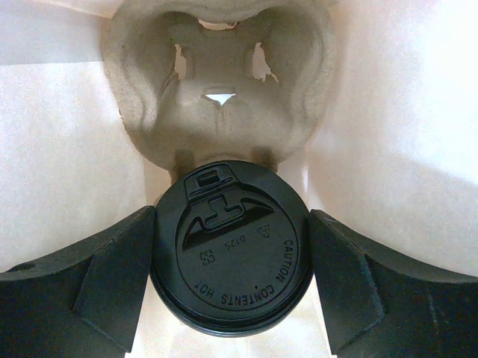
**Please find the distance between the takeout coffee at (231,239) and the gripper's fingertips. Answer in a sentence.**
Measured at the fingertips, my distance to the takeout coffee at (231,239) is 2.2 cm.

